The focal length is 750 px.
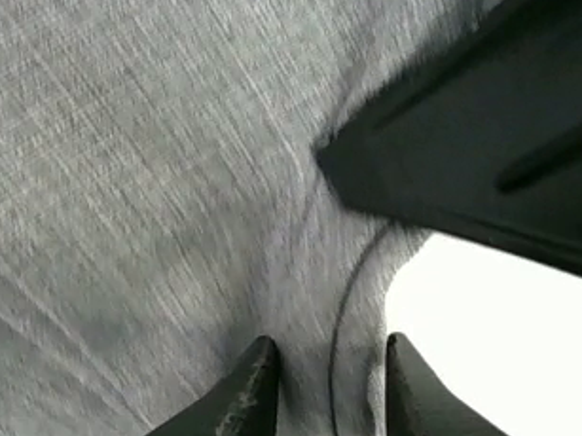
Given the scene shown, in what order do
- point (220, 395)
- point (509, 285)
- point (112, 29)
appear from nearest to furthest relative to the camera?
point (220, 395)
point (112, 29)
point (509, 285)

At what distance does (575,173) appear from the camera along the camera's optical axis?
0.110 metres

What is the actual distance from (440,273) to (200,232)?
6.7cm

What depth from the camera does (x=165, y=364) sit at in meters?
0.153

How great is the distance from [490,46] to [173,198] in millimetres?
63

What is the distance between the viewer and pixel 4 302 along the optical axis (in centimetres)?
13.6

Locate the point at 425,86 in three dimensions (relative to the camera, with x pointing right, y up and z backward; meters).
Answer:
(0.023, 0.022, -0.124)

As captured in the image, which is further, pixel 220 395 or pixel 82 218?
pixel 82 218

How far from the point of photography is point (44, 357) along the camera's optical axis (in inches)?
5.59

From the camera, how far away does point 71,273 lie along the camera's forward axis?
0.140m

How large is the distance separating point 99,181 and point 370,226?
0.173 feet

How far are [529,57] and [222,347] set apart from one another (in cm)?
8.3

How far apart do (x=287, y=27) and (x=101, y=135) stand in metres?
0.040

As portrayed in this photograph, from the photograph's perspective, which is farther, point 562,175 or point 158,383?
point 158,383

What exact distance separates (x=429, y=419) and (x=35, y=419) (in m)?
0.083

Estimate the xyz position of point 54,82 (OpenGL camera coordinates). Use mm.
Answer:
(-41, 23, -131)

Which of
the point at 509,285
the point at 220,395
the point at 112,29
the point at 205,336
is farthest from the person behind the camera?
the point at 509,285

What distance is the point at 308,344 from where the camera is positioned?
15.2 centimetres

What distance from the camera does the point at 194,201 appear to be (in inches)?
5.62

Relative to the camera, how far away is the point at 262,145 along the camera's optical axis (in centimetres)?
14.3

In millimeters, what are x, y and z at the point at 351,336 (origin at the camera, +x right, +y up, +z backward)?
(13, -25, -154)

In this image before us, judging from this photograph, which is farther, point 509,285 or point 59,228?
point 509,285

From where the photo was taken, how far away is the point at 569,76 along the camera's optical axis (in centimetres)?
10.9
